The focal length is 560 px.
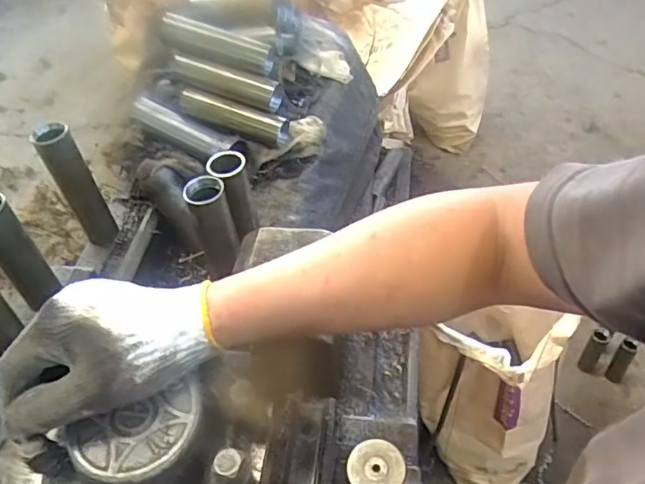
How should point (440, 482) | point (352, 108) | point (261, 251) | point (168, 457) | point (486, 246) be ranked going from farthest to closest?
1. point (440, 482)
2. point (352, 108)
3. point (261, 251)
4. point (486, 246)
5. point (168, 457)

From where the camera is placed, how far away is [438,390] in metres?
1.203

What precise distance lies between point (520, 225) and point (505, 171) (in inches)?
74.56

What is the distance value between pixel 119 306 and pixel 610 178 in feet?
0.974

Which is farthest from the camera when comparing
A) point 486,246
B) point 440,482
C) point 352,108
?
point 440,482

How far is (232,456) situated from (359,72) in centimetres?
87.2

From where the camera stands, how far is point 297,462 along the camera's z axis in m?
0.469

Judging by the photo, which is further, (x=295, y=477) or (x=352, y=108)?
(x=352, y=108)

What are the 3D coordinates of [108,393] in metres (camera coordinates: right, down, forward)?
(-0.122, 0.086, 0.319)

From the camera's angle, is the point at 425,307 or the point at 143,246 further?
the point at 143,246

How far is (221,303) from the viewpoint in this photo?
349 millimetres

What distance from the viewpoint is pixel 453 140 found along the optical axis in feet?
6.986

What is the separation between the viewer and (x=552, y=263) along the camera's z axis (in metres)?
0.305

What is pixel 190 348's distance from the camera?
0.341 metres

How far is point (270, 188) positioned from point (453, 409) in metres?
0.700

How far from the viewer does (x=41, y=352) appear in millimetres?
327

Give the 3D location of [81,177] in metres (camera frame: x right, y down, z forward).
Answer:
(-0.307, -0.082, 0.714)

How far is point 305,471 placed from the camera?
467 mm

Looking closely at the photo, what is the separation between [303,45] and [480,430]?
33.95 inches

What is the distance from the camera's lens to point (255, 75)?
0.796 m

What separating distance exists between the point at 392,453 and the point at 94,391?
0.203 m

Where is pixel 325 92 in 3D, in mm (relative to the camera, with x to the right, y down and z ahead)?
(5, -252, 949)

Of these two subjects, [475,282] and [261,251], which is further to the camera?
[261,251]
